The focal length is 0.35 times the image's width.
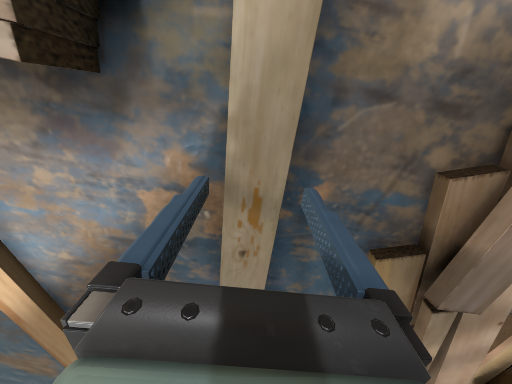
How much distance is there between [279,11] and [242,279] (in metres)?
0.235

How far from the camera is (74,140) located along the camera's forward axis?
17.0 centimetres

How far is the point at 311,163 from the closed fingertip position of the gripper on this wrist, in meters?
0.056

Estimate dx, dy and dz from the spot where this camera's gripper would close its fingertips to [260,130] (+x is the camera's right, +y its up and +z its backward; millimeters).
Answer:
(3, 46, 20)

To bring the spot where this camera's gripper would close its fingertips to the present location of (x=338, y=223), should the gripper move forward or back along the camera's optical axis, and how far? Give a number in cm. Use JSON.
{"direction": "back", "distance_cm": 5.0}

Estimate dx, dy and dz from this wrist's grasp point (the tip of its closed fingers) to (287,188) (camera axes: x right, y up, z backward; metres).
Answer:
(0.030, 0.002, -0.019)

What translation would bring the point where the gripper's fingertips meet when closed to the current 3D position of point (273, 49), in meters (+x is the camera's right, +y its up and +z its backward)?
(0.011, 0.091, 0.042)

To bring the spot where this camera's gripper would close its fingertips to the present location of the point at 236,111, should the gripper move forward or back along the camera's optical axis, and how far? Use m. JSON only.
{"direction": "back", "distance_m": 0.025}

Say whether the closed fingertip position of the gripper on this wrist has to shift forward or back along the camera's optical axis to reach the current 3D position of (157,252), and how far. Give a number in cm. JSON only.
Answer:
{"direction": "back", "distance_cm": 8.6}

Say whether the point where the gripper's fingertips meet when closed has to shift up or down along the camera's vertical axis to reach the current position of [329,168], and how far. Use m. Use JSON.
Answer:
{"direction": "up", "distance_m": 0.020}

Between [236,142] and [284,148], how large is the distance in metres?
0.038

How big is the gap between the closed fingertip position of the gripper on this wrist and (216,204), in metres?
0.051

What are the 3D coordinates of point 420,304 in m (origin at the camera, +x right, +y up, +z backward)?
(0.201, -0.137, -0.237)

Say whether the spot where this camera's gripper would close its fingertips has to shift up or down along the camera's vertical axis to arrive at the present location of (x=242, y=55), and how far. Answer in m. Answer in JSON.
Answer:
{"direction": "up", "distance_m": 0.089}

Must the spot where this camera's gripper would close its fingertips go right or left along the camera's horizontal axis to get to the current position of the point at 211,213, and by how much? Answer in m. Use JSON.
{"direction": "left", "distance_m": 0.046}

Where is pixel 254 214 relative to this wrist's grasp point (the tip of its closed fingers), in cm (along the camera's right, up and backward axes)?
(-0.2, -2.2, -1.3)

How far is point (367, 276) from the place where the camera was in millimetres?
83

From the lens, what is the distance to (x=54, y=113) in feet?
0.525

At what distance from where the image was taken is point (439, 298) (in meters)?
0.189
